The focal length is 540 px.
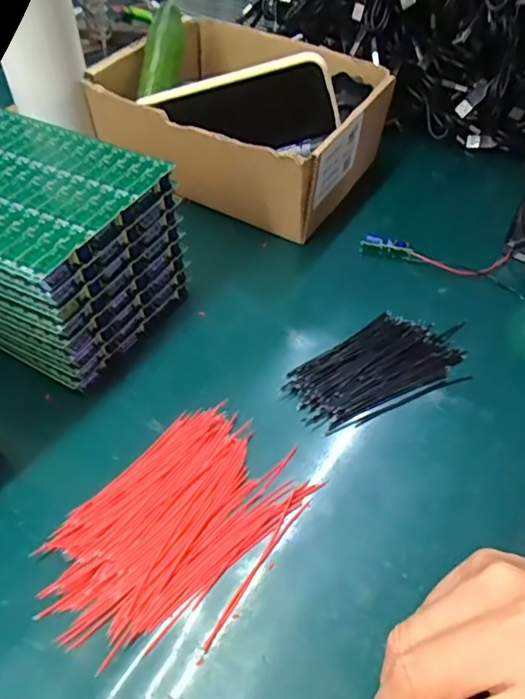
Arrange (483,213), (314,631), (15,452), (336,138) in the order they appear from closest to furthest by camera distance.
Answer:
(314,631)
(15,452)
(336,138)
(483,213)

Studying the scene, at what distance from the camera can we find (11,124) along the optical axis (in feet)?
1.24

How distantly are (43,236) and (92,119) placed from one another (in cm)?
22.2

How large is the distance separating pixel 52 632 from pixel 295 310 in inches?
10.39

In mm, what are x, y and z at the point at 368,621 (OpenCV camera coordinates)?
(52, 134, 263)

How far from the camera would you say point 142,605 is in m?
0.27

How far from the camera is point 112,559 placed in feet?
0.91

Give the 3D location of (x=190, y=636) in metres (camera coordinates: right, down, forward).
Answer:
(-0.035, 0.138, 0.258)

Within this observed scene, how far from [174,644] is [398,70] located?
531 mm

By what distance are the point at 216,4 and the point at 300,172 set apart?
0.54 m

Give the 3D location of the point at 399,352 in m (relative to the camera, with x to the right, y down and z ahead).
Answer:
(0.095, 0.002, 0.376)

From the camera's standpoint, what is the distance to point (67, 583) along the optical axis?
0.894ft

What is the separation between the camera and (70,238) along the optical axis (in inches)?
11.70

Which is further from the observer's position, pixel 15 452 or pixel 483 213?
pixel 483 213

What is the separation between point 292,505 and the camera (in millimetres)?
304

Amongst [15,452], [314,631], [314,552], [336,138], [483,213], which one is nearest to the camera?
[314,631]

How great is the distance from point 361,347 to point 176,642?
0.22m

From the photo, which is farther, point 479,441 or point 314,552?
point 479,441

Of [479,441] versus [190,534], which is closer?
[190,534]

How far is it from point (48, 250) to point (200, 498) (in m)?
0.16

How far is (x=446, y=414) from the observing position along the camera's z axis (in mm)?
349

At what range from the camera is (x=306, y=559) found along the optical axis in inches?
11.14

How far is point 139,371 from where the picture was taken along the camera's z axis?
0.37 metres
